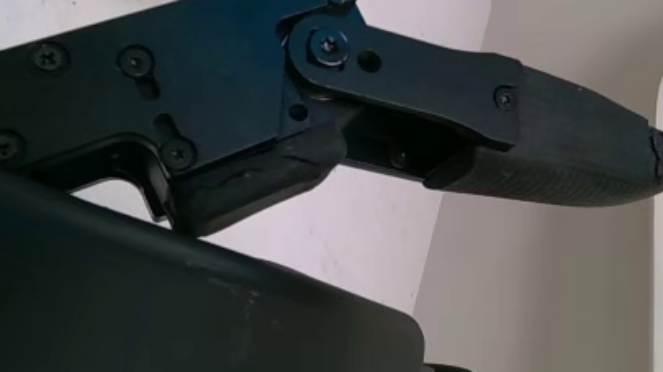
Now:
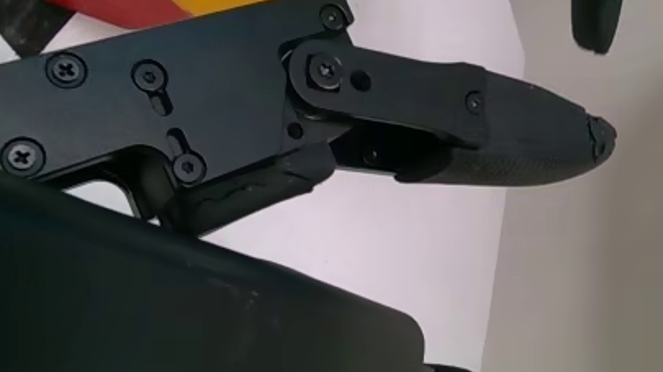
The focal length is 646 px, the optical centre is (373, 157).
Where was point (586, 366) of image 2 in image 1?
[520, 304]
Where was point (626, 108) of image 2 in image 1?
[586, 64]
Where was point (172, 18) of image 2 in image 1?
out of view
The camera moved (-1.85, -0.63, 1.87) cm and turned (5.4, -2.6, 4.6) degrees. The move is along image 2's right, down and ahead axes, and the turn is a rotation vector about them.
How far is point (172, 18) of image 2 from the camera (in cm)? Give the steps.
Match in image 1: out of view, so can't triangulate
Depth by eye: about 25.6 cm
